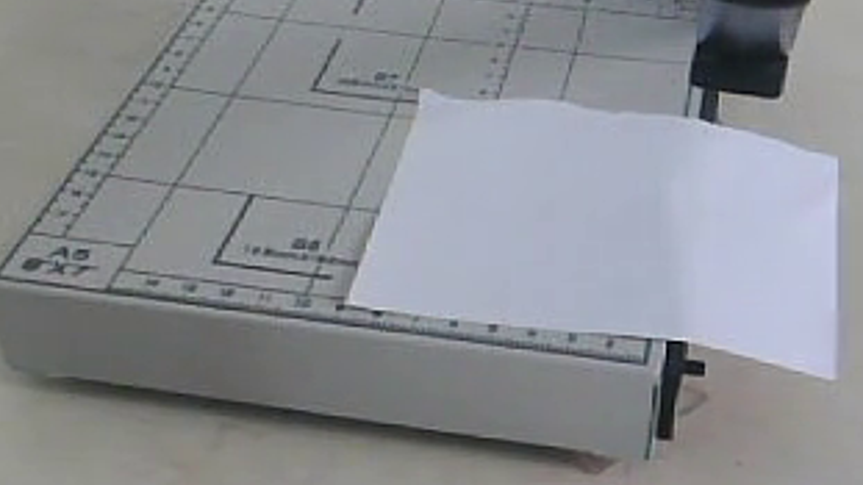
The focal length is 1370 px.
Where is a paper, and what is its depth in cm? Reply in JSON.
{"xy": [534, 214], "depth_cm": 38.5}
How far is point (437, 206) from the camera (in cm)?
38.7
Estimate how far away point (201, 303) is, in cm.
35.5
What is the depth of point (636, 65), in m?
0.451
